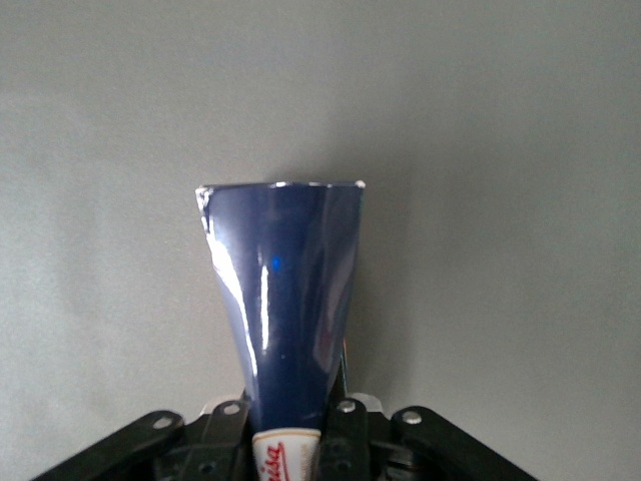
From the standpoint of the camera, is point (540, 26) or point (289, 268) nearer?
point (289, 268)

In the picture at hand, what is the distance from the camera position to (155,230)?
0.580ft

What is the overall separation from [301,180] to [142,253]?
8.0cm

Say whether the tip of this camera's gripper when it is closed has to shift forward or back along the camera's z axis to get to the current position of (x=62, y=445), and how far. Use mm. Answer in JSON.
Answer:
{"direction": "forward", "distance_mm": 25}

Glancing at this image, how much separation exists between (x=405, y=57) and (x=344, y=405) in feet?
0.480

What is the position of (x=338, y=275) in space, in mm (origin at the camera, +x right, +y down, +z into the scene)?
(4, 8, 108)

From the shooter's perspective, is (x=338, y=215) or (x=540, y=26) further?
(x=540, y=26)

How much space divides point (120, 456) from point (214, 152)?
0.400 ft

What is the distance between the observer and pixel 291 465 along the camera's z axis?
10.1cm

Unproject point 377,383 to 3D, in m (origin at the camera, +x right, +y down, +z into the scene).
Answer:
(0.027, 0.069, 0.195)

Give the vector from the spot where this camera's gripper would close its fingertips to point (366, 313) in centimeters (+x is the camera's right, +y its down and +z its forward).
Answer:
(3.3, -2.0, 2.6)

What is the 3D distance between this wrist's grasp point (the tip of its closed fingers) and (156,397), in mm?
75

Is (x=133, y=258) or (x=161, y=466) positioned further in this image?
(x=133, y=258)

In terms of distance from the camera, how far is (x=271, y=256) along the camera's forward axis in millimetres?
99

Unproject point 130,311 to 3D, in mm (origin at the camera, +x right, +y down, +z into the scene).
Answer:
(-91, 31, 182)

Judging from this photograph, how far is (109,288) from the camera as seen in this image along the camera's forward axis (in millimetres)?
180

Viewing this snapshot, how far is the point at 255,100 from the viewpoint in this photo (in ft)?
0.561

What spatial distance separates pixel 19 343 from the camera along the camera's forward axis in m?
0.182

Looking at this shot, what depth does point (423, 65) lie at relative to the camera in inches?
6.82

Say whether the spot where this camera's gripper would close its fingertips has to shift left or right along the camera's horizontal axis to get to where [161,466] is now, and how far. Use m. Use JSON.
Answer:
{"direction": "left", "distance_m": 0.031}

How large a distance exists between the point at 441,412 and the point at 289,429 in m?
0.124

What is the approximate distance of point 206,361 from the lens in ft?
0.615

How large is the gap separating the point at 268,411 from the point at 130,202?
0.392ft

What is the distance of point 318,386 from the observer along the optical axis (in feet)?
0.351
